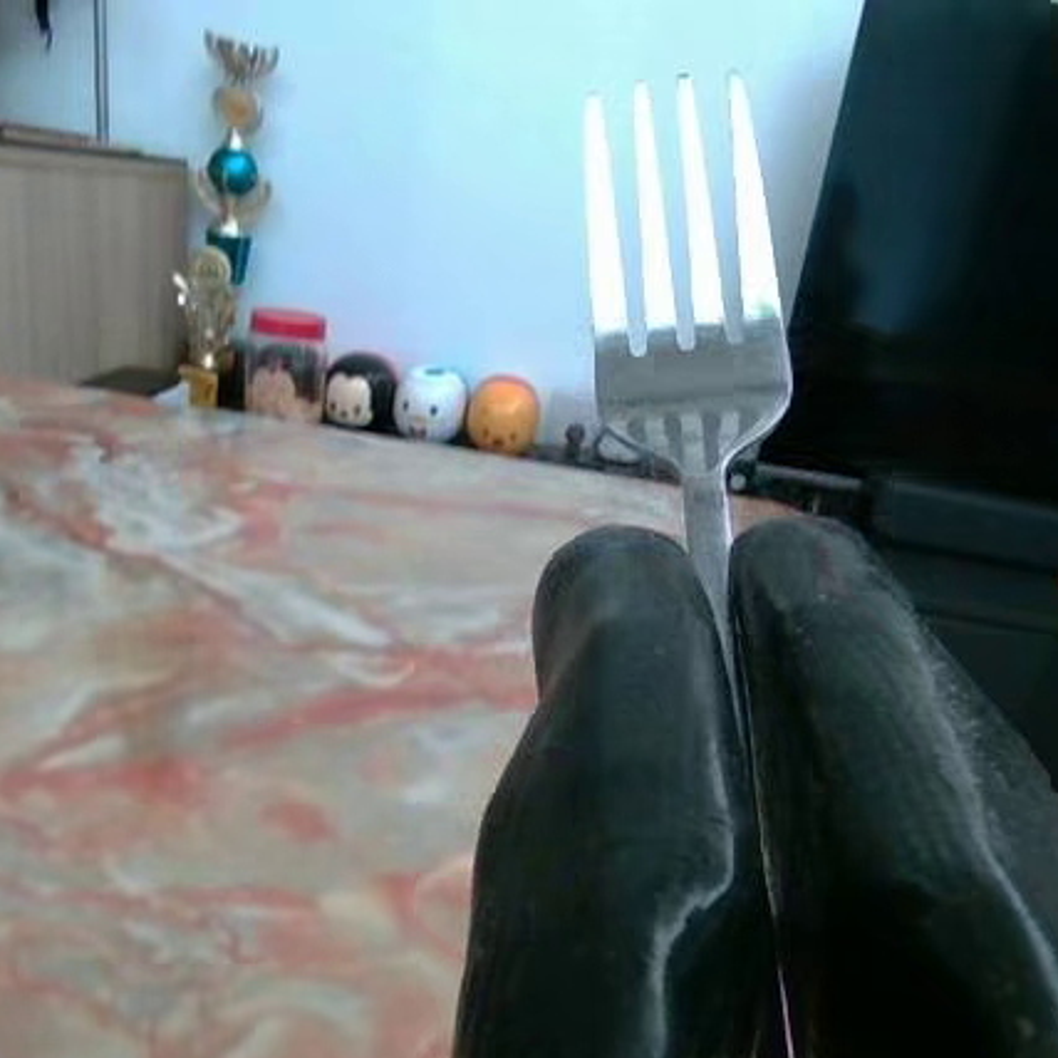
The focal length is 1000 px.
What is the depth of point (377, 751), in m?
0.384
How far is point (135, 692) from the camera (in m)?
0.396
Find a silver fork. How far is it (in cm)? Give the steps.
Position in the image: (692, 402)
Edges: (595, 377), (788, 365)
Size in the image = sqrt((788 - 595)**2 + (377 - 365)**2) = 193 px
Real size ~ 2.3 cm
Depth = focal length * real size / size in the image = 1000 * 2.3 / 193 = 11.9 cm
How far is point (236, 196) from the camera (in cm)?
140.2
